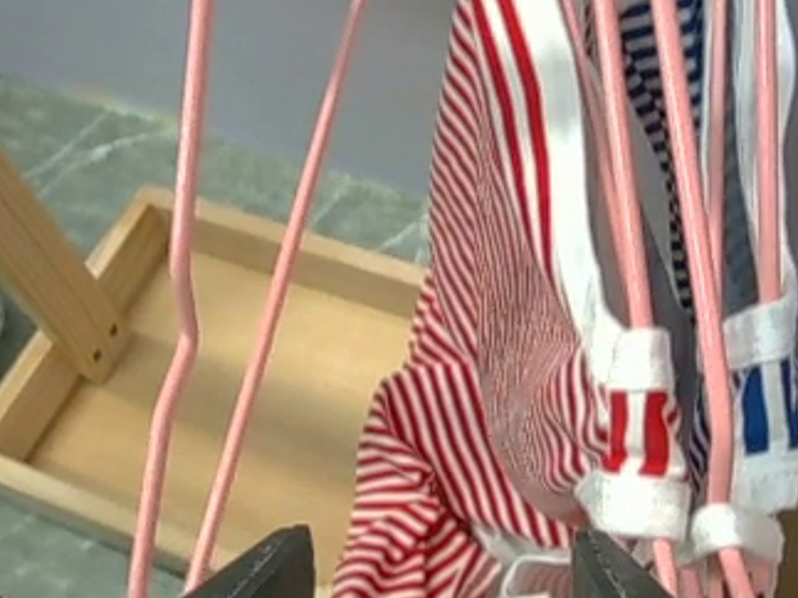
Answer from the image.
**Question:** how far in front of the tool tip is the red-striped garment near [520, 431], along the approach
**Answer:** 5.8 inches.

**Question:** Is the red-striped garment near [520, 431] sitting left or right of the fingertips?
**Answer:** Right.

